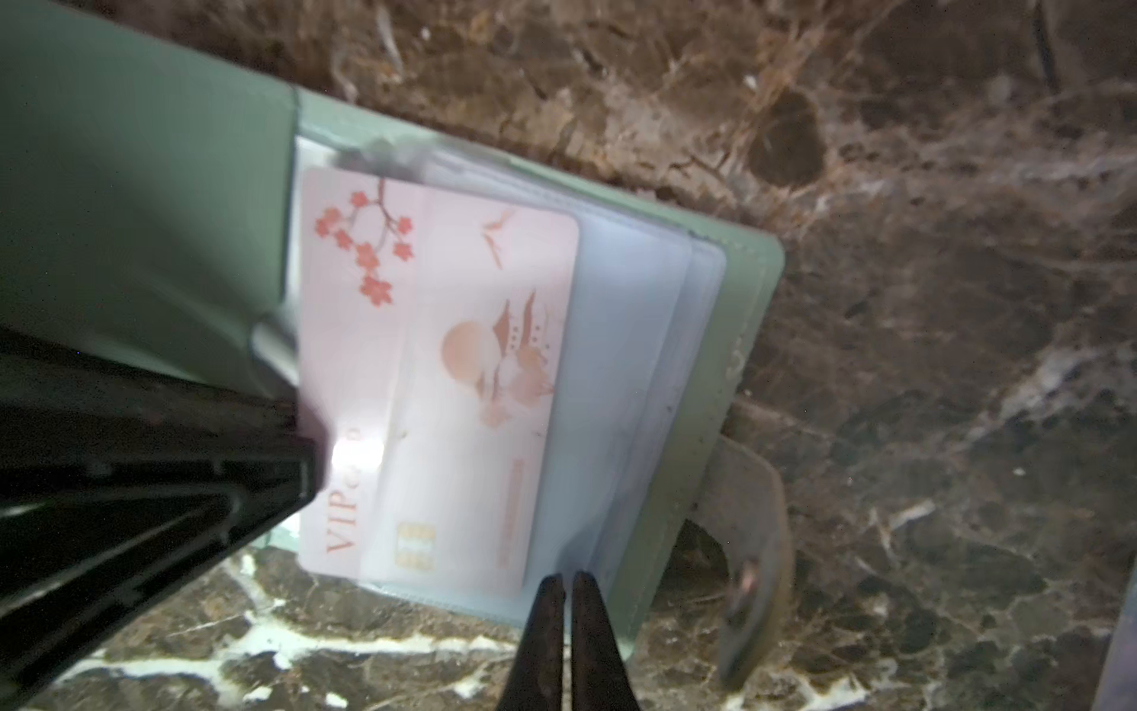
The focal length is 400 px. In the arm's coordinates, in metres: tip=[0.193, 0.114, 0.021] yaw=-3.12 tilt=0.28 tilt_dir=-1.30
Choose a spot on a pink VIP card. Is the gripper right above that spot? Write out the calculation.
Pink VIP card: pixel (468, 369)
Spot straight below the gripper: (563, 561)
Error right in the image ≈ -0.019 m
Error up in the image ≈ 0.051 m
Image right, in the arm's axes = (cos(yaw), sin(yaw)) = (cos(-3.12), sin(-3.12)) = (-1.000, -0.022)
Image up, in the arm's axes = (-sin(yaw), cos(yaw)) = (0.022, -1.000)
Move = error right × image right + error up × image up = -0.019 × (-1.000, -0.022) + 0.051 × (0.022, -1.000) = (0.020, -0.051) m
Target = tip + move = (0.193, 0.114) + (0.020, -0.051) = (0.213, 0.063) m
Length of the move = √(0.020² + (-0.051)²) = 0.055 m
Lined up (within 0.02 m)? 0.055 ≥ 0.02, so no
